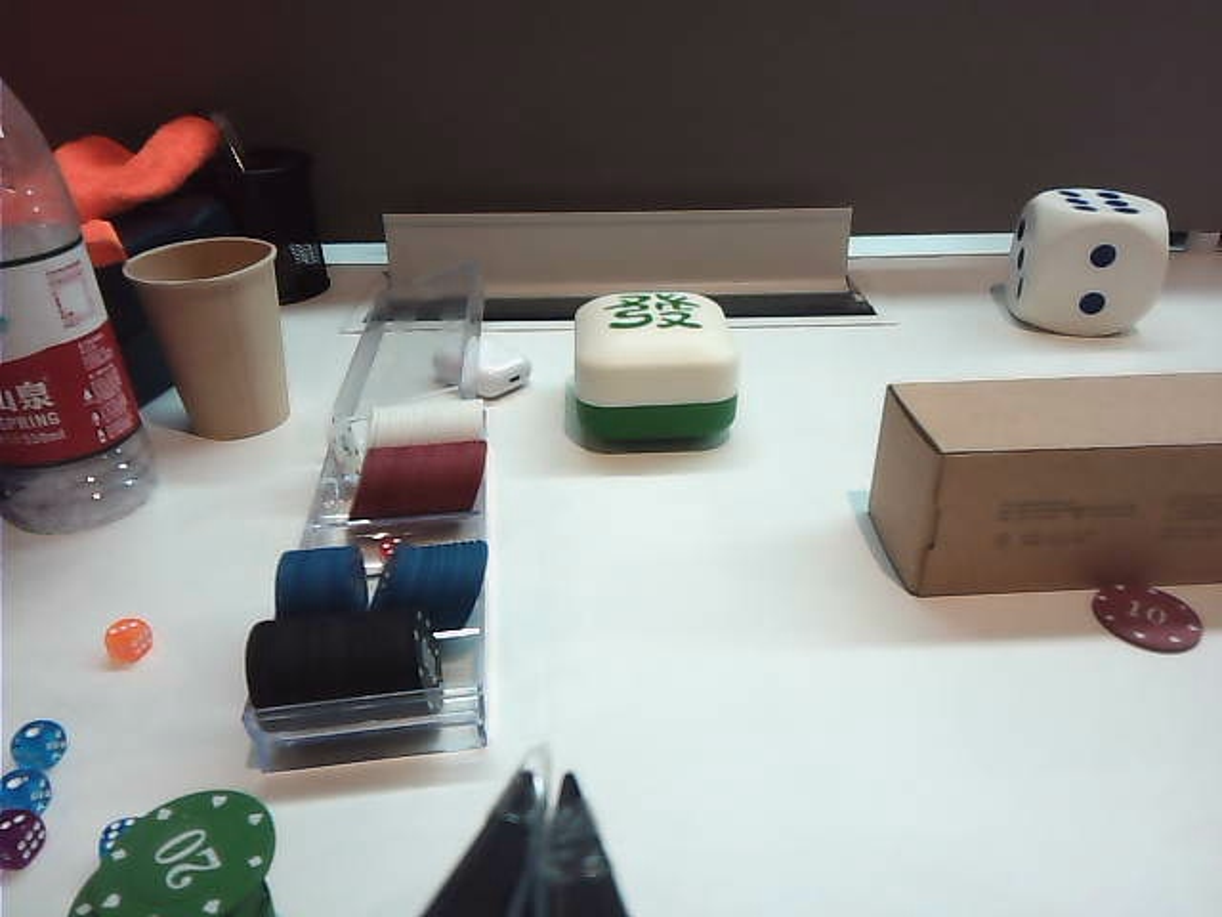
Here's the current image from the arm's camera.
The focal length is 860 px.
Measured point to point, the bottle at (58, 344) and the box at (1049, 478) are 404 mm apart.
